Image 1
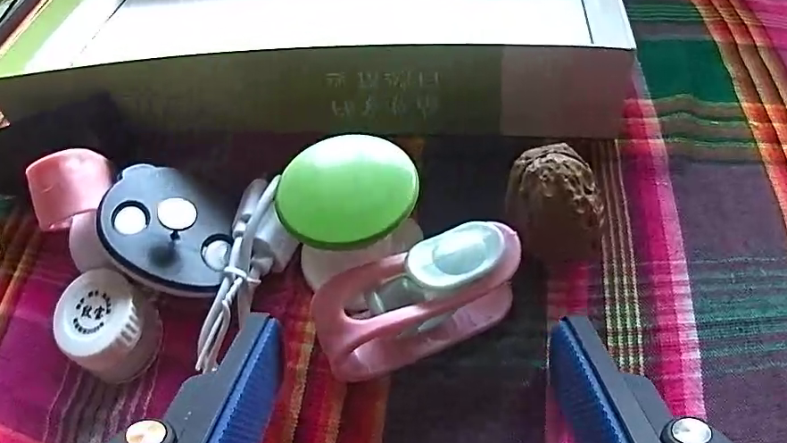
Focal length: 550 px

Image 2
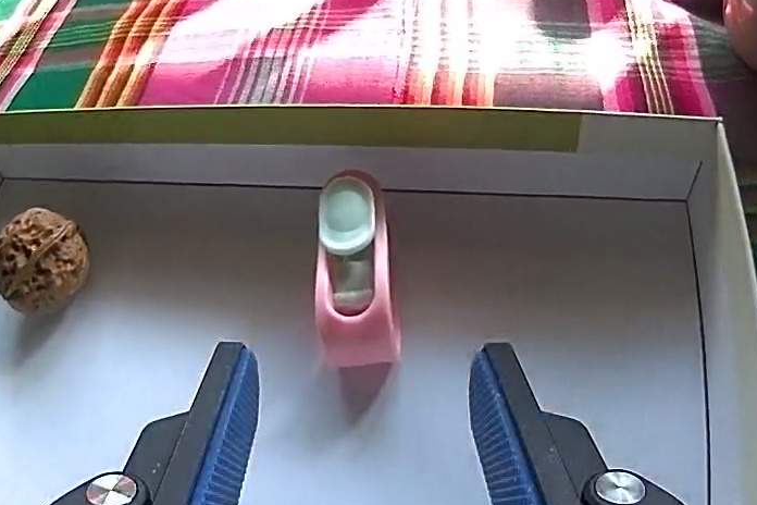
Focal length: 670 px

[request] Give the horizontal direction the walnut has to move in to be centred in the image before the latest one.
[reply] left
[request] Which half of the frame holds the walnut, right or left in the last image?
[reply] left
